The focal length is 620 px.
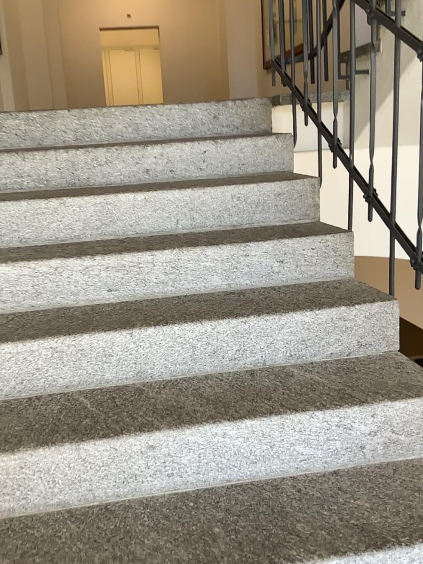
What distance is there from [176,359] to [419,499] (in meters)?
0.68

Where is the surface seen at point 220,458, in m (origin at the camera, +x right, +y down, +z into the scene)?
(0.02, 0.41, 1.45)

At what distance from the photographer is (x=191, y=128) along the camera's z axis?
8.72 feet

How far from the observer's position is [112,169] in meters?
2.41

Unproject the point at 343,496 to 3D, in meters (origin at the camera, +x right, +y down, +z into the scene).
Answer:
(0.29, 0.47, 1.40)

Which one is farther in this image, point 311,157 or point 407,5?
point 311,157

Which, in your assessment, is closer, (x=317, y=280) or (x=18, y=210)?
(x=317, y=280)

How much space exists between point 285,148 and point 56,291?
1.14 meters

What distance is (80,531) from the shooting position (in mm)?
1316

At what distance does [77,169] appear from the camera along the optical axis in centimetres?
240

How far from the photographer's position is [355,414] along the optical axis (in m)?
1.51

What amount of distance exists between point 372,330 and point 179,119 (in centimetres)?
137

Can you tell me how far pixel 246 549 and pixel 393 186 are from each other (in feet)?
4.08

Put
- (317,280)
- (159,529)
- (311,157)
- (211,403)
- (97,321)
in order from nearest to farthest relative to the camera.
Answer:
(159,529), (211,403), (97,321), (317,280), (311,157)

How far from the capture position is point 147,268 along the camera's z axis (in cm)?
194

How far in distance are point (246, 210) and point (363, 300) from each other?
0.61 metres

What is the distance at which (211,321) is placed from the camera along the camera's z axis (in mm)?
1713

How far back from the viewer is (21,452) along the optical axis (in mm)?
1364

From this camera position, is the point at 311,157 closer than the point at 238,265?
No

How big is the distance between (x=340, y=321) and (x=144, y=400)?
0.60 meters

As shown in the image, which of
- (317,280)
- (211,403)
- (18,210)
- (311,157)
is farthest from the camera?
(311,157)

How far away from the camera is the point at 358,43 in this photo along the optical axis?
2.49 metres

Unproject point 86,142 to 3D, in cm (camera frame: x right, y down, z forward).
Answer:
(-52, -58, 257)
